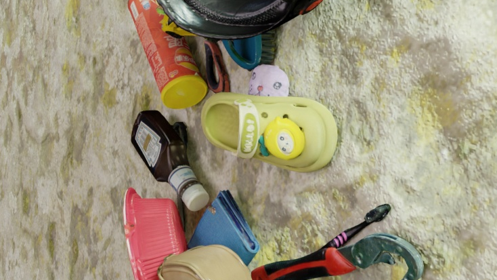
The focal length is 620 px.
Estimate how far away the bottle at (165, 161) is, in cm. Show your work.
Opposite edges: (156, 110), (190, 210)
Real span across the line of sight ≈ 16.4 cm
Apparent span = √((190 − 156)² + (210 − 110)²) = 106 px
Depth = focal length × real span ÷ apparent span = 620 × 16.4 ÷ 106 = 95.9 cm
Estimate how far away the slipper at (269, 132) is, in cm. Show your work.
Opposite edges: (201, 110), (337, 144)
Real span across the line of sight ≈ 16.8 cm
Apparent span = √((337 − 201)² + (144 − 110)²) = 140 px
Depth = focal length × real span ÷ apparent span = 620 × 16.8 ÷ 140 = 74.4 cm
